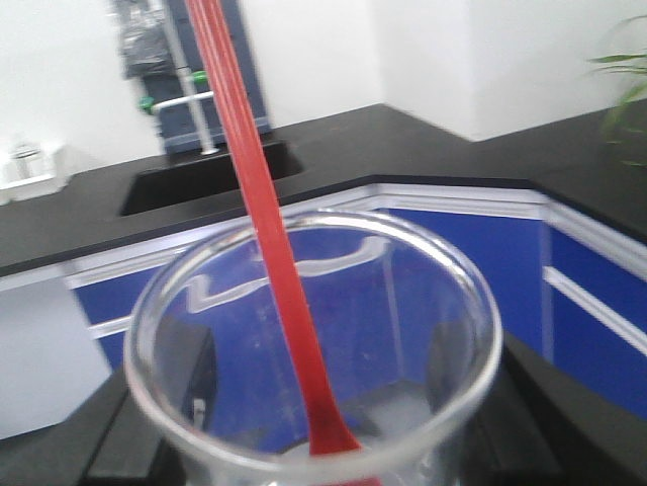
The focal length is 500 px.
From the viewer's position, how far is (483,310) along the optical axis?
96 mm

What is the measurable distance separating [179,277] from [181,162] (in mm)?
1676

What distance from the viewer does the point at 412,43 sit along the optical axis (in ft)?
5.05

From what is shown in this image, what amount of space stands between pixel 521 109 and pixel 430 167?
312mm

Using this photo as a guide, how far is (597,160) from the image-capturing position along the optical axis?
106.6 centimetres

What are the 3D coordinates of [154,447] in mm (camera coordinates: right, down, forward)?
(-26, 35, 79)

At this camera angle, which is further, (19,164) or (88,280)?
(19,164)

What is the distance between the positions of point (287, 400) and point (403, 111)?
1735 millimetres

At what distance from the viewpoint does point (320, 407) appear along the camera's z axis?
0.10 meters

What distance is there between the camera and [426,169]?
1212 millimetres

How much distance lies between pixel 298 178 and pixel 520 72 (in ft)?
2.04

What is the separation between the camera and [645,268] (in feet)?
2.73

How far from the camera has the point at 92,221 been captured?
131.9cm

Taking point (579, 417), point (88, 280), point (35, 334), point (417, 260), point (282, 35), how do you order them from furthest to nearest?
point (282, 35)
point (35, 334)
point (88, 280)
point (417, 260)
point (579, 417)

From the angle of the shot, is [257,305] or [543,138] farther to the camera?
[543,138]

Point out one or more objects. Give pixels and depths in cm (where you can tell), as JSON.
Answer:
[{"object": "plant", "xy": [616, 116]}, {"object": "thin red stick", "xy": [268, 233], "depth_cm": 9.3}, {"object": "clear glass beaker", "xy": [404, 333]}]

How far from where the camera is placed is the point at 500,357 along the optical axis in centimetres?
9.5

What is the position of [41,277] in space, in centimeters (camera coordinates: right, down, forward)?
(-66.1, 12.2, 118.7)
